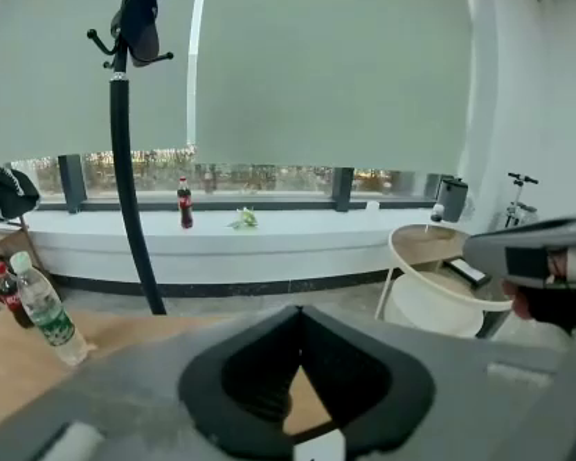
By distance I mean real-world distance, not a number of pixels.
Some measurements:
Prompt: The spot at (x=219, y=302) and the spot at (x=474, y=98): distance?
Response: 206.6 centimeters

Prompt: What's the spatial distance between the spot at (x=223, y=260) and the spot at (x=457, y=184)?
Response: 144.1 centimeters

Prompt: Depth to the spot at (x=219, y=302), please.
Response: 109.1 centimeters

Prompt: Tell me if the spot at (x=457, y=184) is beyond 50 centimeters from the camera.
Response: yes

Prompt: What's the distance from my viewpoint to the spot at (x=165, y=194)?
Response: 114.0 centimeters

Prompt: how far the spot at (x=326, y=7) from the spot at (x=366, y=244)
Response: 123.4 centimeters

